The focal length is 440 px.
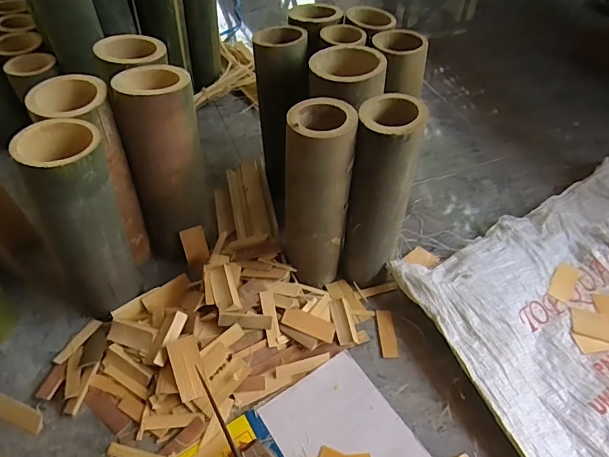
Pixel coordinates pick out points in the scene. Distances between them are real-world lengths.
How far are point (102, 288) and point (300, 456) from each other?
32.2 cm

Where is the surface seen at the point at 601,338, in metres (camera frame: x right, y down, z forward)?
(0.418, 0.154, 0.624)

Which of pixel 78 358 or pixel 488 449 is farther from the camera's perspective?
pixel 78 358

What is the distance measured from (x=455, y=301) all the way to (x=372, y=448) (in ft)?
0.769

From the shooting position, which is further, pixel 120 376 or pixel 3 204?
pixel 3 204

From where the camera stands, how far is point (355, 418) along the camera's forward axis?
0.538m

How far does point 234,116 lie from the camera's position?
0.981m

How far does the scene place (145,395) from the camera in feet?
1.796

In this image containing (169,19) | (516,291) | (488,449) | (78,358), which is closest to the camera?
(488,449)

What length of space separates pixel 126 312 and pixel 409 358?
0.398 m

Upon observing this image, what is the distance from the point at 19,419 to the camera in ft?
1.742

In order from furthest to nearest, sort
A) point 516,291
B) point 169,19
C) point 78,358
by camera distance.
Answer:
1. point 169,19
2. point 516,291
3. point 78,358

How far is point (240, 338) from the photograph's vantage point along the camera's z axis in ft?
1.872

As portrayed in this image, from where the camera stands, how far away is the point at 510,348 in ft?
1.947

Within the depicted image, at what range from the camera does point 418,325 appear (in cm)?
63.3

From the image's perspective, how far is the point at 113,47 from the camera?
585 millimetres

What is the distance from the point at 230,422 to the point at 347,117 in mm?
385

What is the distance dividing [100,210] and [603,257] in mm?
753

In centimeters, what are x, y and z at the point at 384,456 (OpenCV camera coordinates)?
(9.2, 26.1, 50.7)

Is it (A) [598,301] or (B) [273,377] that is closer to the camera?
(B) [273,377]

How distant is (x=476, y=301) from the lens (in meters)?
0.639

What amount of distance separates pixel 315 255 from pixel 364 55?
28.1 cm

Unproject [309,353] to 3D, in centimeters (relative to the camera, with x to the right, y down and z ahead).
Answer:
(0.6, 16.7, 59.2)
